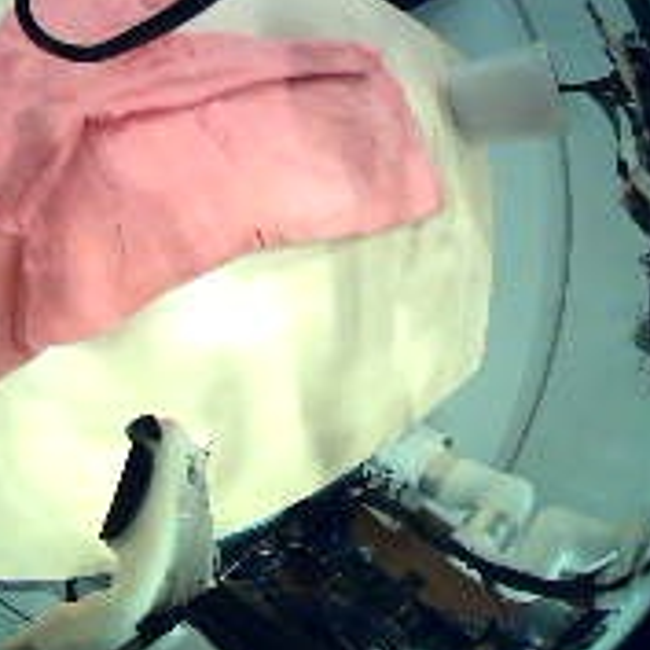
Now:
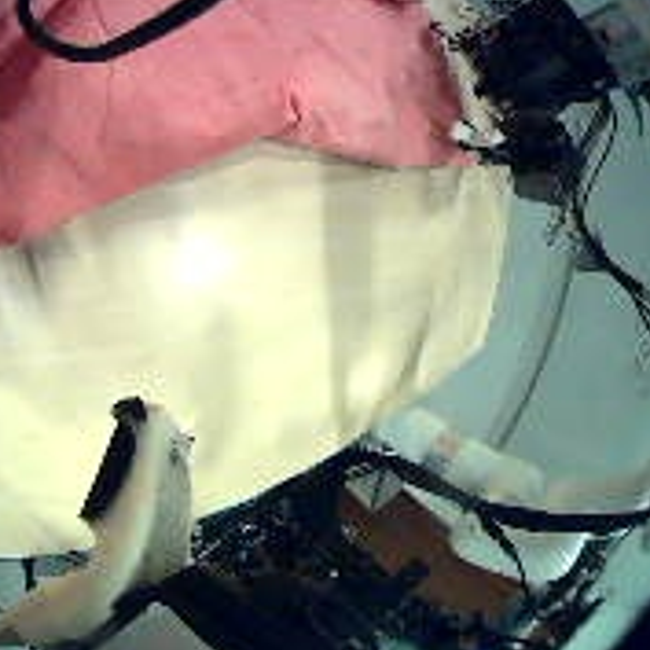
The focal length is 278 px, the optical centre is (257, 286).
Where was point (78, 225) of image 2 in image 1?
[109, 326]
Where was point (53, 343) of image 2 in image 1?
[96, 409]
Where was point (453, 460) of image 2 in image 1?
[448, 480]
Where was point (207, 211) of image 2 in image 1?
[205, 304]
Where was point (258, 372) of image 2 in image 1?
[257, 419]
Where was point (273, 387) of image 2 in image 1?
[271, 429]
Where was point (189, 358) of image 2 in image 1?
[200, 412]
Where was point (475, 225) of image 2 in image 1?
[457, 261]
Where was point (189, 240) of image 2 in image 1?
[193, 327]
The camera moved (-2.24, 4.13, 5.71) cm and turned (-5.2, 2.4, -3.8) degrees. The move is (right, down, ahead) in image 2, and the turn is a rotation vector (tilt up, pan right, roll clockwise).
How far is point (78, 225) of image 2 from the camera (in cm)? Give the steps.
Same point in image 1: (109, 326)
Lens distortion: too large to triangulate
Estimated depth ≈ 14.6 cm
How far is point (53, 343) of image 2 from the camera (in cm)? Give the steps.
Same point in image 1: (96, 409)
Lens distortion: too large to triangulate
Estimated depth ≈ 15.3 cm
